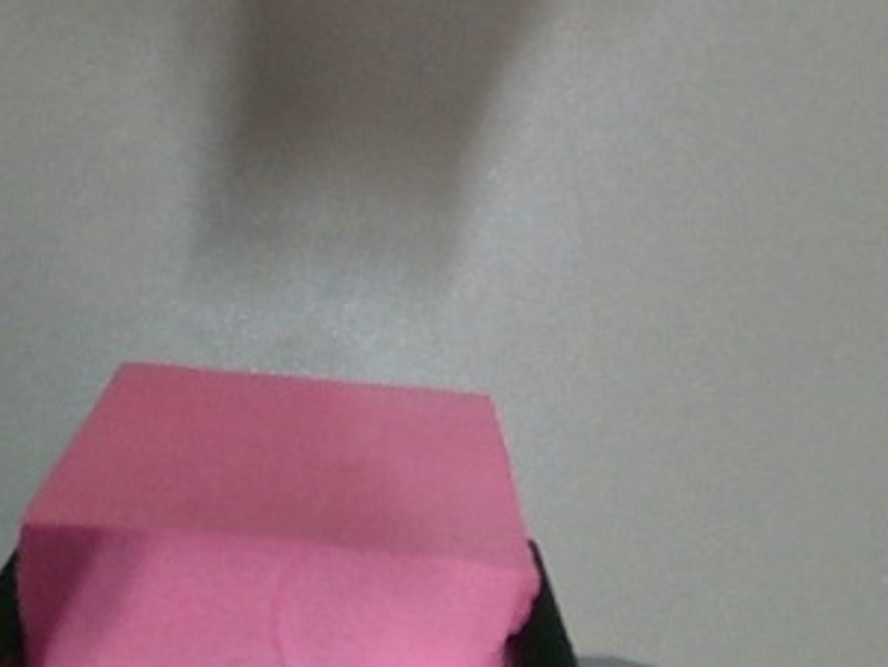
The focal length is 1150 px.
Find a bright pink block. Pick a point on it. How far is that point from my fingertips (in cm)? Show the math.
Where the fingertips would meet: at (279, 630), depth ≈ 16.4 cm
Bright pink block: at (278, 582), depth ≈ 12.7 cm
Ahead = object depth - fingertip depth = 12.7 - 16.4 = -3.7 cm
Right of the fingertips ≈ 0.2 cm
Down from the fingertips ≈ -1.9 cm
Straight-line distance = √(ahead² + right² + down²) = √((-3.7)² + 0.2² + (-1.9)²) = 4.2 cm
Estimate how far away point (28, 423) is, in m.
0.29
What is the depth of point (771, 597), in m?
0.30
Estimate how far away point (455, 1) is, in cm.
24.5
